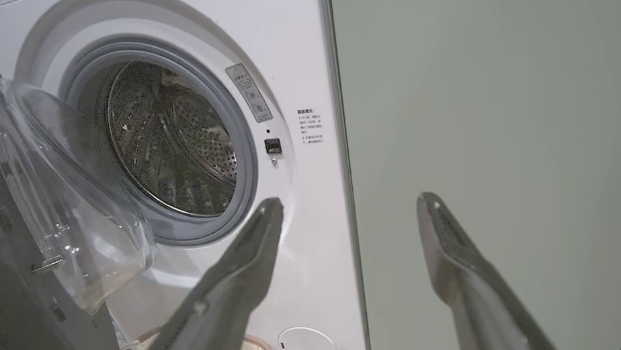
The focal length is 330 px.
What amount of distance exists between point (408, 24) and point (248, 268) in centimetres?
34.1

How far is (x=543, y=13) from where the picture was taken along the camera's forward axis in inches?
11.99

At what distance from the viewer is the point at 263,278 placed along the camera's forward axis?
0.086 metres

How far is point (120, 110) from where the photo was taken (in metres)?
0.591

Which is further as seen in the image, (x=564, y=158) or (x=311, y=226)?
(x=311, y=226)

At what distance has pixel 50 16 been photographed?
455mm

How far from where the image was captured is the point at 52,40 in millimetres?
478

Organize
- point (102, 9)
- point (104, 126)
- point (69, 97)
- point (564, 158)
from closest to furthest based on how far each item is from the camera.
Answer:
point (564, 158) < point (102, 9) < point (69, 97) < point (104, 126)

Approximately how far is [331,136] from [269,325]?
1.229ft

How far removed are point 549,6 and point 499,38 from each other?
0.183 ft

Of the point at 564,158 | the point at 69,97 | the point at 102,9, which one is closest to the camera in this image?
the point at 564,158

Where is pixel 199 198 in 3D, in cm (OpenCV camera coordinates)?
(-19.7, 4.0, 61.6)

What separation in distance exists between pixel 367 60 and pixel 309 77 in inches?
2.84

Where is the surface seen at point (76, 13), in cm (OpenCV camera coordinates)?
(-30.6, -21.2, 44.8)

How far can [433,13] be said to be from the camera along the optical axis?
1.084 feet

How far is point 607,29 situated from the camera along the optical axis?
0.296m

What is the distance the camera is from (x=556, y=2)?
0.297 m

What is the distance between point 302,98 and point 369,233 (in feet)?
0.681

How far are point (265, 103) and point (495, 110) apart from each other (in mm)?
283

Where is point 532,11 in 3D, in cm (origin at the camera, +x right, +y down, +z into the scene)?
(22.9, -16.9, 30.6)

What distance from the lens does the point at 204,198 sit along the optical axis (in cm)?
60.9

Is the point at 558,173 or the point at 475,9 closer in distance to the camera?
the point at 475,9
